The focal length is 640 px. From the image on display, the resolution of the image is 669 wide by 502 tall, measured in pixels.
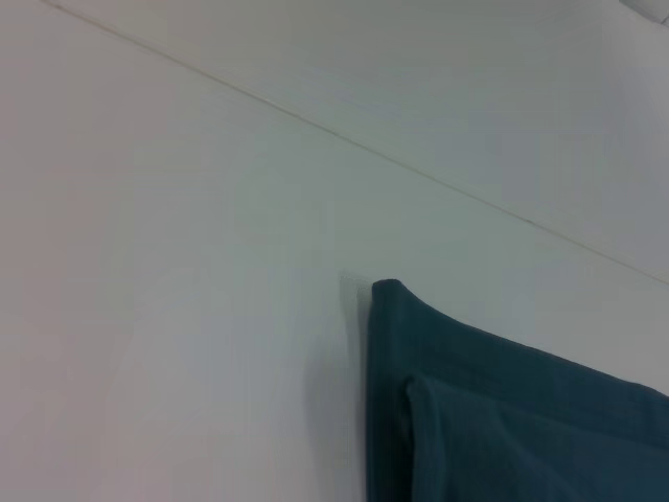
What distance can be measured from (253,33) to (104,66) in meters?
0.108

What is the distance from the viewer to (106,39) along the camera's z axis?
30.0 centimetres

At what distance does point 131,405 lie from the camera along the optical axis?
197mm

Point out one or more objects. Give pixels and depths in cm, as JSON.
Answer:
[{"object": "shirt", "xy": [502, 419], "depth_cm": 26.8}]

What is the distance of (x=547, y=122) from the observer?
502 mm

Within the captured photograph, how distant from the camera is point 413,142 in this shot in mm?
383

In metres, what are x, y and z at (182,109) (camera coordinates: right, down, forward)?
(-0.067, -0.068, 0.297)

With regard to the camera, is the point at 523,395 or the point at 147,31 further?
the point at 147,31

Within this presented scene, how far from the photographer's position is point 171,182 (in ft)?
0.866

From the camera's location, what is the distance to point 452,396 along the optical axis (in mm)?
262

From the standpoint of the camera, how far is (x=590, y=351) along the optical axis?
335 millimetres

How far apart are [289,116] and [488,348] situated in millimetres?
156

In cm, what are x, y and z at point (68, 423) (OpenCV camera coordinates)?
(-7.4, 4.8, 18.4)

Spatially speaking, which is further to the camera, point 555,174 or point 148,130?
point 555,174

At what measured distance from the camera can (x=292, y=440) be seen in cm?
21.6

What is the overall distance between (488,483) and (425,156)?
200 millimetres

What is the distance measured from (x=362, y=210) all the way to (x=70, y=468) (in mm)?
183

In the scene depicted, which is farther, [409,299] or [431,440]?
[409,299]
